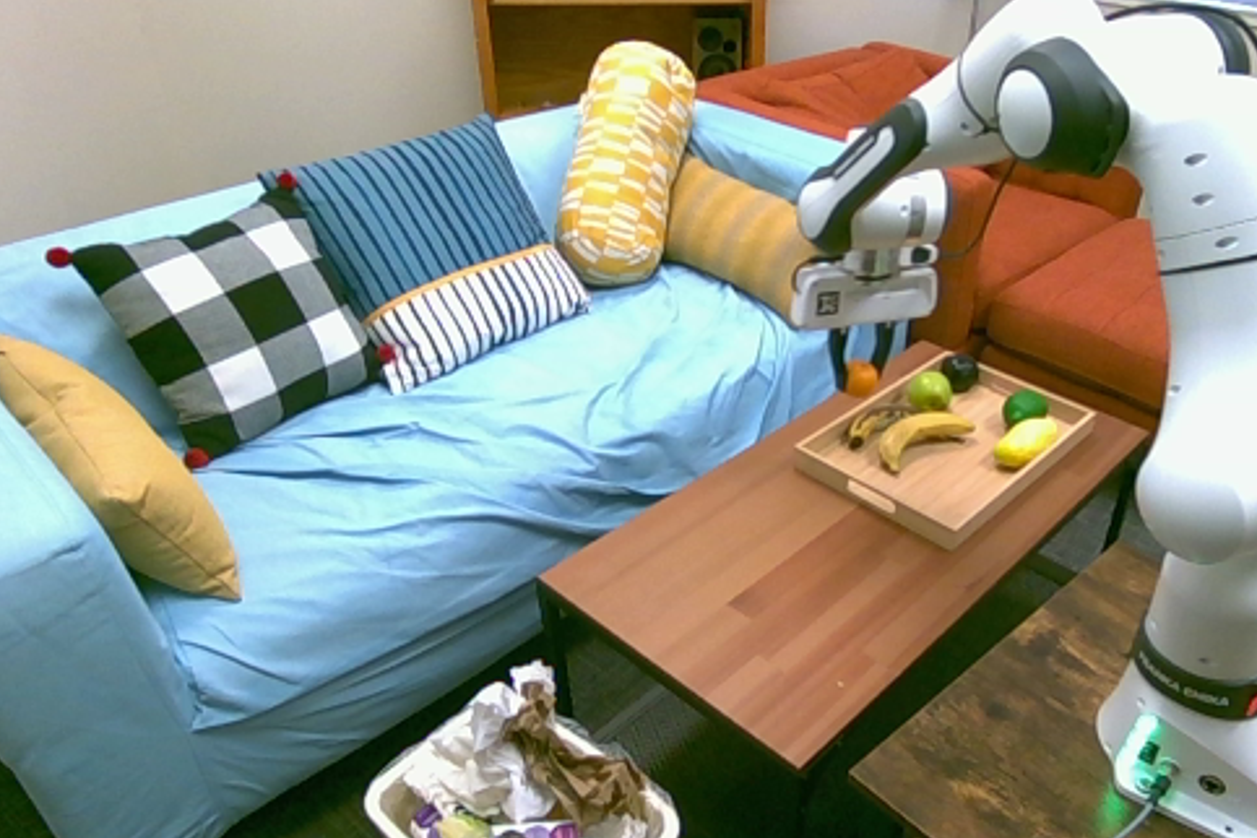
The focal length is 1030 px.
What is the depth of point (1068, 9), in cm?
86.2
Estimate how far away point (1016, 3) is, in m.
0.878
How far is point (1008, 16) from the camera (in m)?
0.882
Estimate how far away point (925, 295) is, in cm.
136.8
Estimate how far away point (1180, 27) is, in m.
0.802
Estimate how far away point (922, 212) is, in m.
1.173
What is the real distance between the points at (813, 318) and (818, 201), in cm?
20.5
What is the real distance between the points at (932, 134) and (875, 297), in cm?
36.3
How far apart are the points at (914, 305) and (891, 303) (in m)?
0.036
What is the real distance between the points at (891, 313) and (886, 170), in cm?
33.9
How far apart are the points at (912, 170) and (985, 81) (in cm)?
13.4
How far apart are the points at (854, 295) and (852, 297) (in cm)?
0.6
